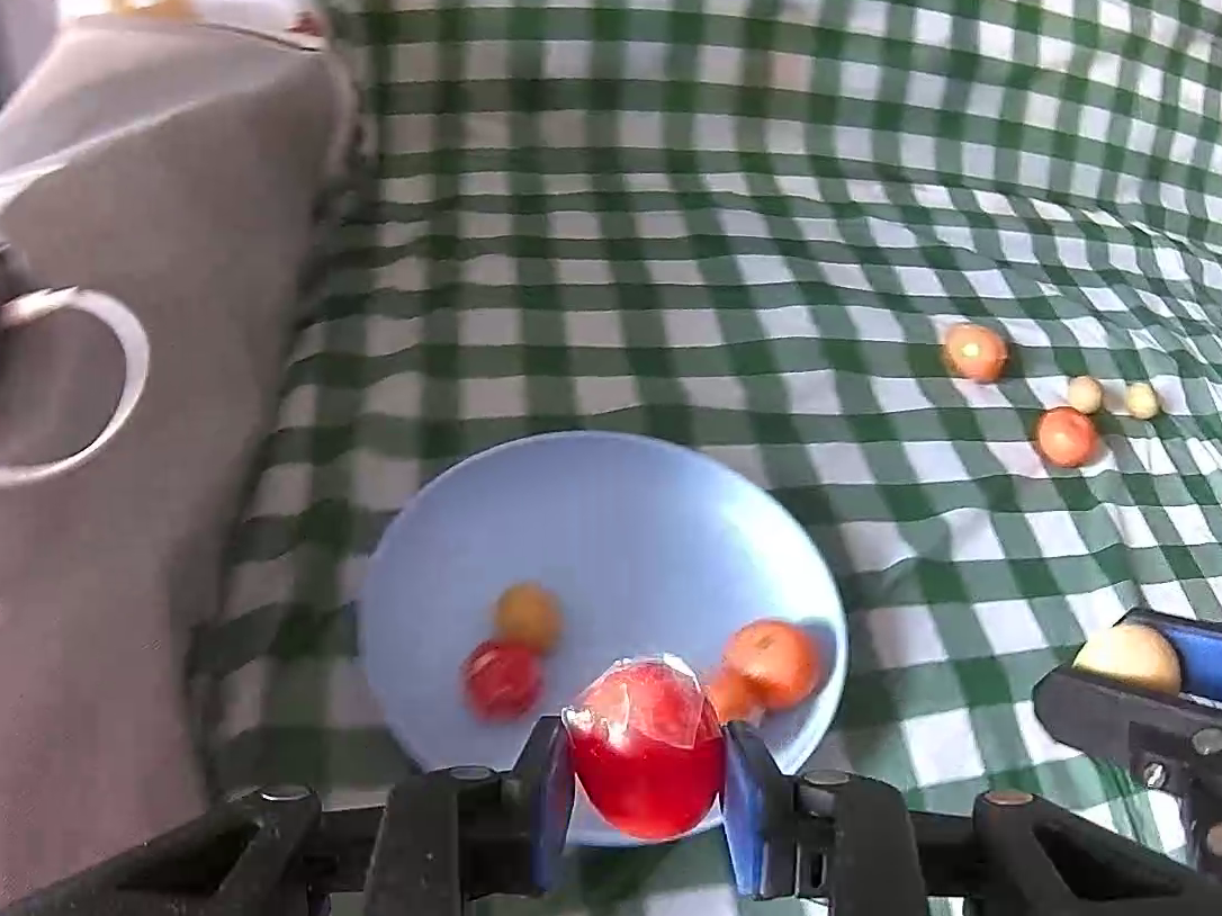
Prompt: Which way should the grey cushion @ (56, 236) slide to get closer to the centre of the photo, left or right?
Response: right

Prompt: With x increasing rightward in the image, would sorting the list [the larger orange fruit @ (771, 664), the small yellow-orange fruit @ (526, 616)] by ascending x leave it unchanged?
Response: no

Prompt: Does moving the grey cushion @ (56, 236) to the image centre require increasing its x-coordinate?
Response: yes

